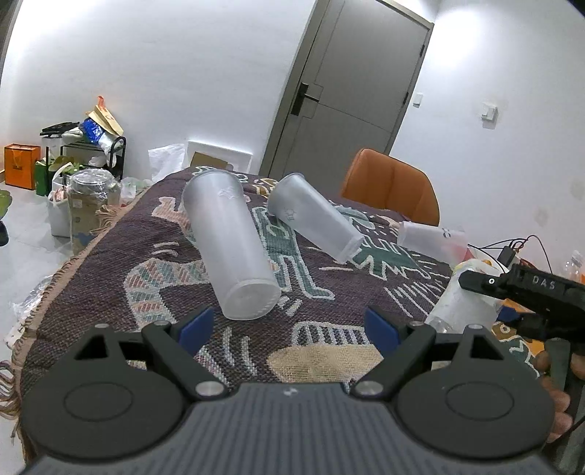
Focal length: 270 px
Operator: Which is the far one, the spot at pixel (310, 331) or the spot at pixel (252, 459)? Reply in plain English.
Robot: I'd go with the spot at pixel (310, 331).
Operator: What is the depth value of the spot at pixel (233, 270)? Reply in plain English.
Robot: About 229 millimeters from the camera.
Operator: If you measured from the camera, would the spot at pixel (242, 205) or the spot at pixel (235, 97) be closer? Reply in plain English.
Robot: the spot at pixel (242, 205)
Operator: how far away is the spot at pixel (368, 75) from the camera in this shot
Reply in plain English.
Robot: 1554 millimeters.
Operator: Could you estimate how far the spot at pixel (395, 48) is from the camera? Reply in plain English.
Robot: Roughly 1454 millimeters.
